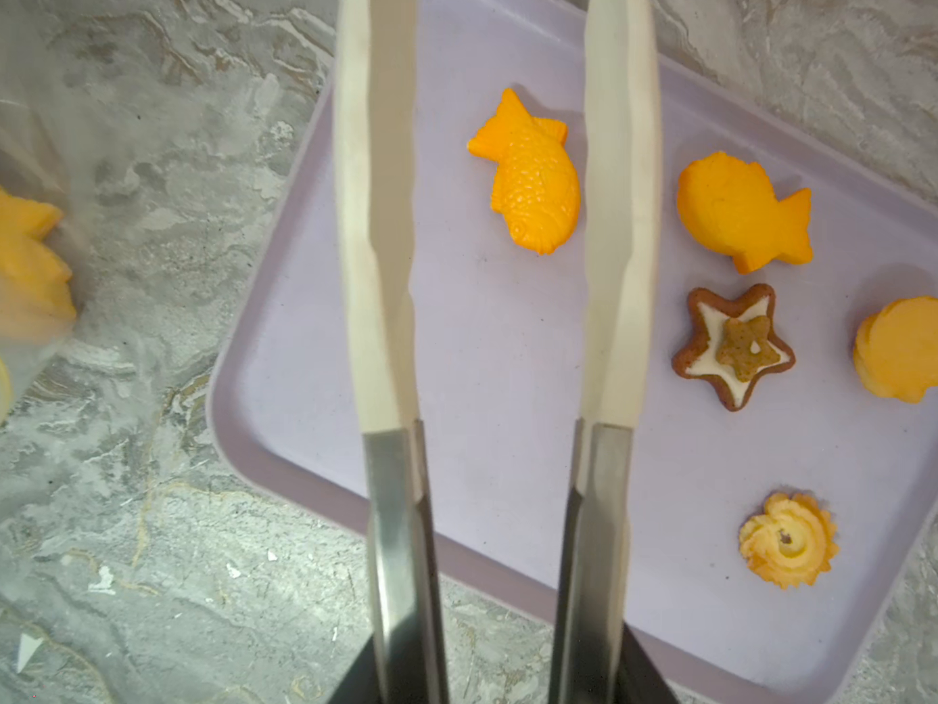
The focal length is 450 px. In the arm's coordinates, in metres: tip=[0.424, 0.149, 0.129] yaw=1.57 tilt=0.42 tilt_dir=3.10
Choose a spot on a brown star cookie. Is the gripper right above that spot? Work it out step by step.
Brown star cookie: at (736, 348)
Where the gripper would land: (529, 644)
Gap right in the image ≈ 0.092 m
Gap up in the image ≈ 0.060 m
Image right, in the arm's axes = (cos(yaw), sin(yaw)) = (cos(1.57), sin(1.57)) = (0.001, 1.000)
Image up, in the arm's axes = (-sin(yaw), cos(yaw)) = (-1.000, 0.001)
Move = gap right × image right + gap up × image up = 0.092 × (0.001, 1.000) + 0.060 × (-1.000, 0.001) = (-0.060, 0.092) m
Goal = tip + move = (0.424, 0.149) + (-0.060, 0.092) = (0.364, 0.241) m
Distance to move = √((-0.060)² + 0.092²) = 0.110 m
Lined up (within 0.02 m)? 0.110 ≥ 0.02, so no
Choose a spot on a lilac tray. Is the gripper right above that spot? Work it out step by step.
Lilac tray: at (758, 648)
Where the gripper would land: (529, 644)
Gap right in the image ≈ 0.119 m
Gap up in the image ≈ -0.072 m
Image right, in the arm's axes = (cos(yaw), sin(yaw)) = (cos(1.57), sin(1.57)) = (0.001, 1.000)
Image up, in the arm's axes = (-sin(yaw), cos(yaw)) = (-1.000, 0.001)
Move = gap right × image right + gap up × image up = 0.119 × (0.001, 1.000) + (-0.072) × (-1.000, 0.001) = (0.072, 0.119) m
Goal = tip + move = (0.424, 0.149) + (0.072, 0.119) = (0.496, 0.268) m
Distance to move = √(0.072² + 0.119²) = 0.139 m
Lined up (within 0.02 m)? 0.139 ≥ 0.02, so no
